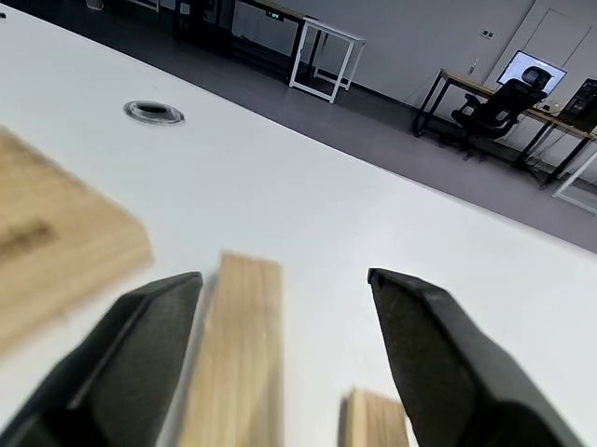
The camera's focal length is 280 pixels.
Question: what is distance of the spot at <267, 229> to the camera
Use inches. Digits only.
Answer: 8.4

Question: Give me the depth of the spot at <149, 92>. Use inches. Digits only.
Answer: 12.6

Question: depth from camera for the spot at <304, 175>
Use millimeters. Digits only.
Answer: 284

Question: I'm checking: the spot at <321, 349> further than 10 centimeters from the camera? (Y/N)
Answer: Y

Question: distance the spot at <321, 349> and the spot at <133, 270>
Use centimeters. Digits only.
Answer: 10.6

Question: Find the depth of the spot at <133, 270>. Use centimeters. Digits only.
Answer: 14.7

